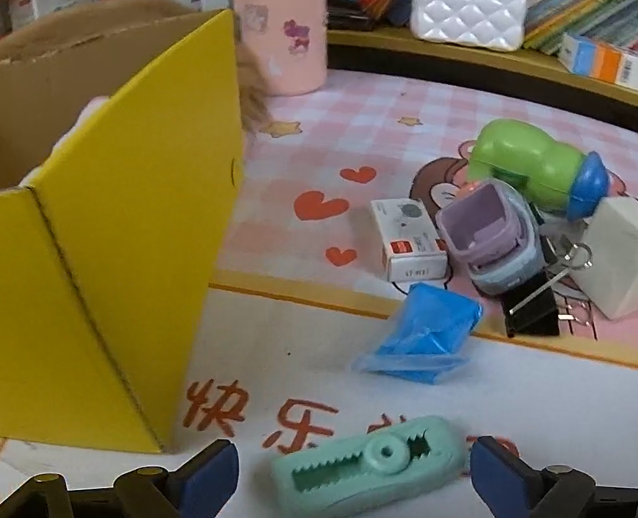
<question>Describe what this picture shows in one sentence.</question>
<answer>A gripper's two dark-padded jaws sit on either side of a mint-green object on a desk mat with a pink checked pattern and Chinese characters, with a yellow box, a blue packet, a binder clip and other small items around it.</answer>
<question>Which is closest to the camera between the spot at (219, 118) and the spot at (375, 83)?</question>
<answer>the spot at (219, 118)</answer>
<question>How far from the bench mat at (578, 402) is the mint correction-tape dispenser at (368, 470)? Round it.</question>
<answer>10 centimetres</answer>
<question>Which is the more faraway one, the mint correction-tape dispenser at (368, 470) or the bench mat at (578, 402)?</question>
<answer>the bench mat</answer>
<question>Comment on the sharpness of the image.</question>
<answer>Slightly soft, but objects are still recognisable</answer>
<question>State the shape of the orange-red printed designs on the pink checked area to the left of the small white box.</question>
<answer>Hearts</answer>
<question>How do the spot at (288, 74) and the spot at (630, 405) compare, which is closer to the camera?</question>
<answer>the spot at (630, 405)</answer>
